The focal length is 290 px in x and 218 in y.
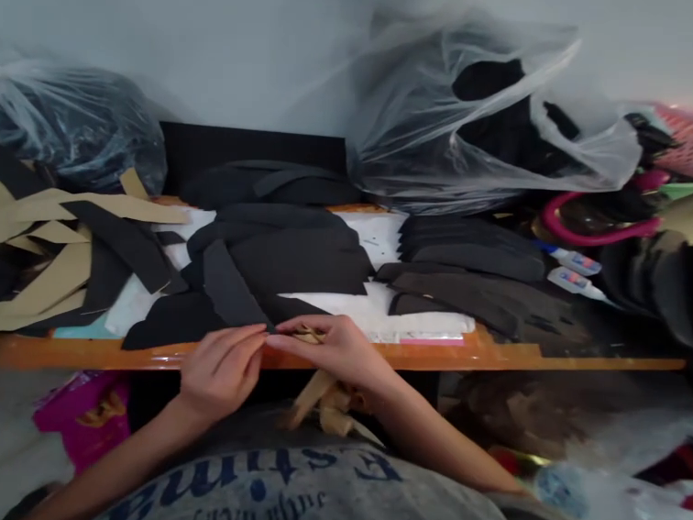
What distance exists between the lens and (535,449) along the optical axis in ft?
2.833

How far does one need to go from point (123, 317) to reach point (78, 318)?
0.052m

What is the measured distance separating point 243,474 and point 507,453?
90.3 cm

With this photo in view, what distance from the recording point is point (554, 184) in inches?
15.53

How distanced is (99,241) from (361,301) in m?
0.386

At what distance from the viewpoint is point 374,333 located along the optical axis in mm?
405

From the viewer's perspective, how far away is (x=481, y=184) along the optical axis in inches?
16.23

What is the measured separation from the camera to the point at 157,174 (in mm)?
426

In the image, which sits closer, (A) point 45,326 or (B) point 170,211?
(A) point 45,326

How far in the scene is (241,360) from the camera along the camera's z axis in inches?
9.02

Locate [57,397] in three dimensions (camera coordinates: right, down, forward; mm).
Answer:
(-784, 495, 645)

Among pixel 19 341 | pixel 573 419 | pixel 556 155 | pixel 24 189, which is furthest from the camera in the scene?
pixel 573 419

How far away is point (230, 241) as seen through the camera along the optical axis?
388mm

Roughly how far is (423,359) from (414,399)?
13.2cm

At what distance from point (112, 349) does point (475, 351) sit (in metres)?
0.484

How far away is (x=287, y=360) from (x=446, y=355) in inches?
8.56

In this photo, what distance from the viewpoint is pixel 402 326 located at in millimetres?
422

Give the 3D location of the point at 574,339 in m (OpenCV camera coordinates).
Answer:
(0.340, 0.162, 0.483)

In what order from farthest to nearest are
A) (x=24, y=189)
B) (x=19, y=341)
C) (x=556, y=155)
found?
(x=556, y=155)
(x=24, y=189)
(x=19, y=341)

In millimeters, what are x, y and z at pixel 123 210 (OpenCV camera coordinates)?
(-316, -95, 375)

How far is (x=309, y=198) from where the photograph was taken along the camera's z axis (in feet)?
1.594

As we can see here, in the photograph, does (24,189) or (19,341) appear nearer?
(19,341)

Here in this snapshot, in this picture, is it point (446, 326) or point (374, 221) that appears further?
point (374, 221)
